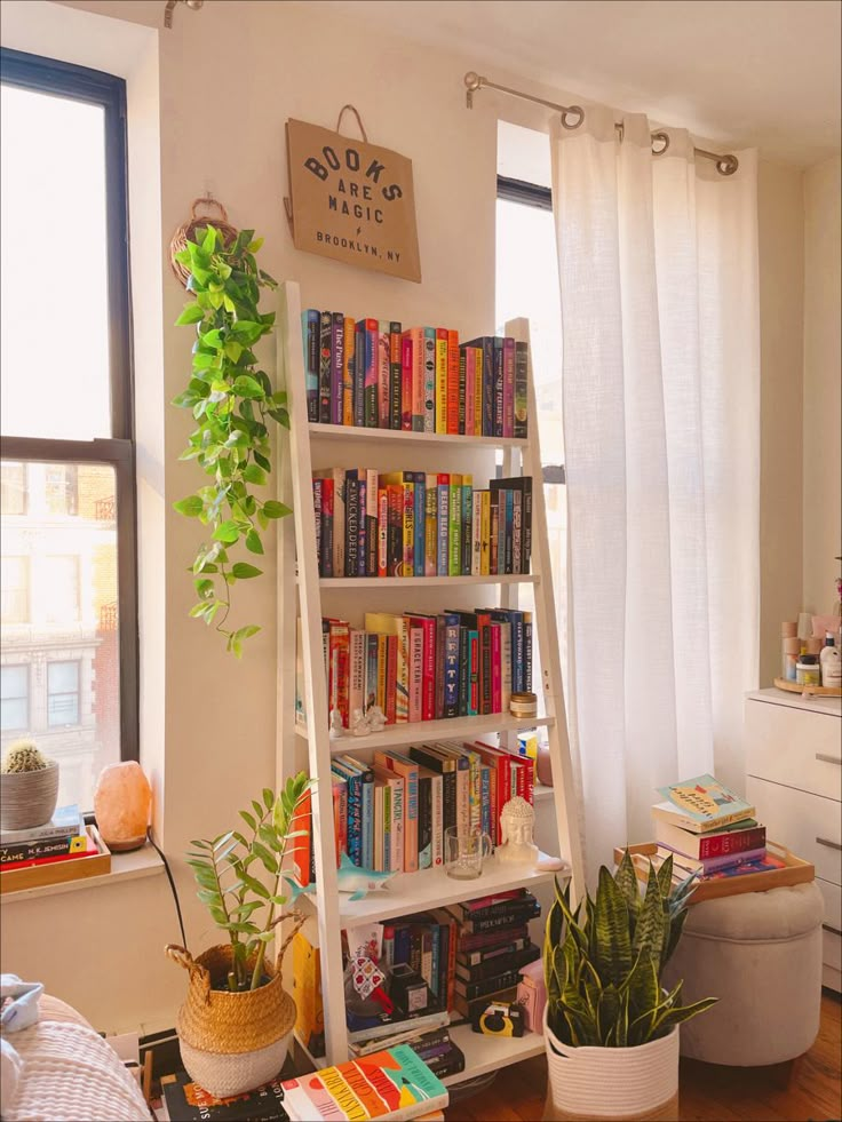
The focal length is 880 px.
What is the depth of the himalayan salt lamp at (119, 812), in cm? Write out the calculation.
Endpoints: (120, 762), (128, 851)
Actual size ≈ 19.3 cm
Apparent size = √((128 − 120)² + (851 − 762)²) = 89 px
Depth = focal length × actual size ÷ apparent size = 880 × 19.3 ÷ 89 = 190.8 cm
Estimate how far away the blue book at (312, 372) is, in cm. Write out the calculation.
Endpoints: (310, 309), (310, 422)
Actual size ≈ 23.1 cm
Apparent size = 422 − 309 = 113 px
Depth = focal length × actual size ÷ apparent size = 880 × 23.1 ÷ 113 = 179.9 cm
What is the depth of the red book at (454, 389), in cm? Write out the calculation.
Endpoints: (453, 330), (453, 434)
Actual size ≈ 23.3 cm
Apparent size = 434 − 330 = 104 px
Depth = focal length × actual size ÷ apparent size = 880 × 23.3 ÷ 104 = 197.2 cm
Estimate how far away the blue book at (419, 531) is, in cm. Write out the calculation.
Endpoints: (419, 472), (419, 576)
Actual size ≈ 22.6 cm
Apparent size = 576 − 472 = 104 px
Depth = focal length × actual size ÷ apparent size = 880 × 22.6 ÷ 104 = 191.2 cm
